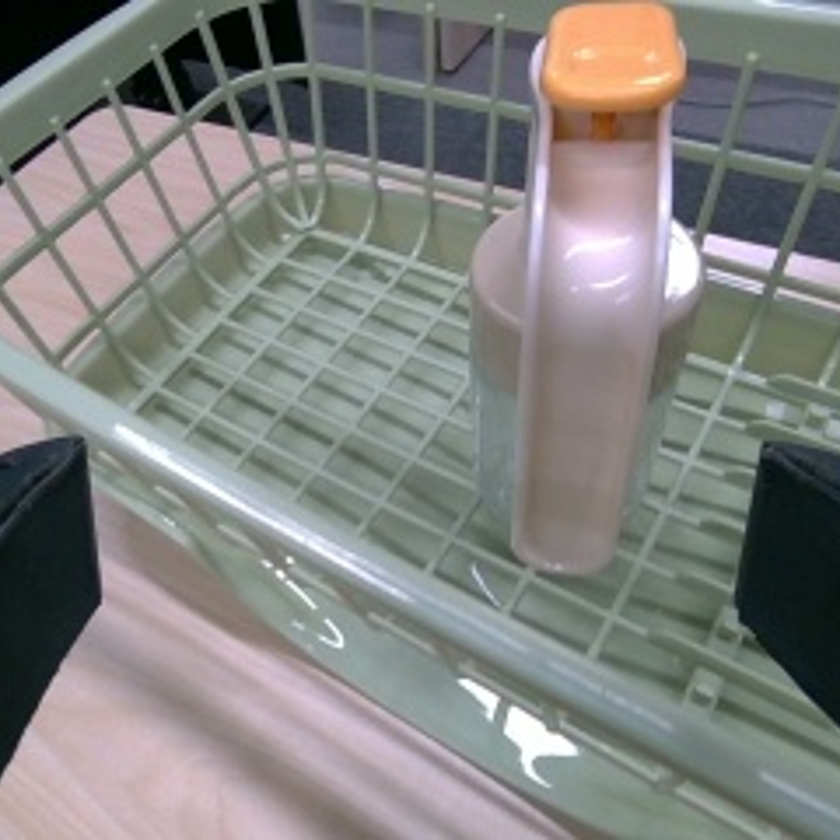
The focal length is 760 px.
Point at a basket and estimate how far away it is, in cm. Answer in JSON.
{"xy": [183, 257], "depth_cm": 35.5}
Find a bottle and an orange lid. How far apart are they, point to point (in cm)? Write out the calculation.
Bottle: pixel (586, 264), depth ≈ 14.5 cm
Orange lid: pixel (610, 54), depth ≈ 13.8 cm
Difference in the image plane ≈ 3.7 cm
Depth difference = 14.5 − 13.8 = 0.7 cm
Straight-line distance = √(difference in the image plane² + depth difference²) = √(3.7² + 0.7²) = 3.8 cm
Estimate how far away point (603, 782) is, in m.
0.234
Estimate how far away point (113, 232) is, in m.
0.313
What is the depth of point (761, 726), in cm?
23.0
